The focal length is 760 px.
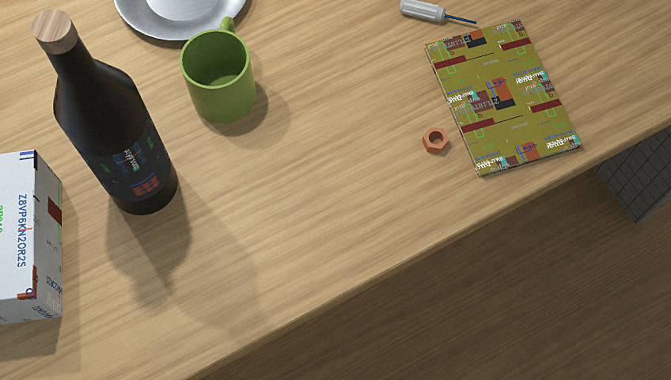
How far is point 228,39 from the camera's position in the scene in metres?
0.849

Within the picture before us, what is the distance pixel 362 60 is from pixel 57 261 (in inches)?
16.38

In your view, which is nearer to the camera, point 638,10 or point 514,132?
point 514,132

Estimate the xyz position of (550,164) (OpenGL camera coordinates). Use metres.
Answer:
(0.244, 0.029, -0.860)

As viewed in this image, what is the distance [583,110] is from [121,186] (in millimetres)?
529

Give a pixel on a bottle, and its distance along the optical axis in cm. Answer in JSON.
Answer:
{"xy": [106, 119], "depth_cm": 65.7}

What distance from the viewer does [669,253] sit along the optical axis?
1461 mm

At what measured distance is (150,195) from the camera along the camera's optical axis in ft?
2.626

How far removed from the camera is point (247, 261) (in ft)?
2.676

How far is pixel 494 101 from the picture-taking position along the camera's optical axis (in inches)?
34.66

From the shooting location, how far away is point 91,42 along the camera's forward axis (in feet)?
3.038

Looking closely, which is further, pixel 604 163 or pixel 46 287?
pixel 604 163

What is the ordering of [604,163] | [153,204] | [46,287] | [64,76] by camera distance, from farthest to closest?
[604,163] > [153,204] > [46,287] > [64,76]

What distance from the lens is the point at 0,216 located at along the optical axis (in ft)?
2.454

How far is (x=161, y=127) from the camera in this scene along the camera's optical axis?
880 mm

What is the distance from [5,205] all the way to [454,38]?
0.536 metres

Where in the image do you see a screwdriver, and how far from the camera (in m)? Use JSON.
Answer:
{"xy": [426, 11], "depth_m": 0.923}

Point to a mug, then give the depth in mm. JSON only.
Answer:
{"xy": [218, 67], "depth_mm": 905}

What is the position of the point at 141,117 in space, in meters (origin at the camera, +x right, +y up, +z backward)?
(-0.178, 0.066, -0.695)

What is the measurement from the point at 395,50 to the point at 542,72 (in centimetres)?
17.7

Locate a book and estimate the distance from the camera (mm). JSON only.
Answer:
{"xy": [501, 97], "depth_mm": 882}
